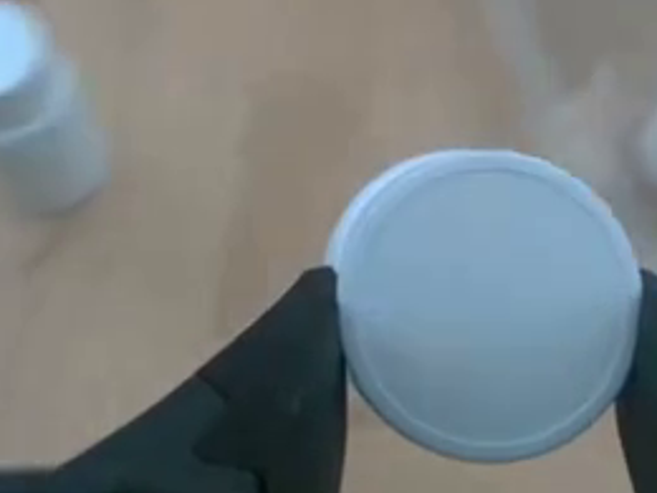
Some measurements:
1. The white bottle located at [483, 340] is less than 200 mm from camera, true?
Yes.
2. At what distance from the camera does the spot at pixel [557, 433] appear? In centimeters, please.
9.1 cm.
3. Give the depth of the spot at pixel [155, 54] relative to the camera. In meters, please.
0.324 m.
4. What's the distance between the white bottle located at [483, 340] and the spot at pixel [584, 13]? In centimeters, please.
27.5 cm.
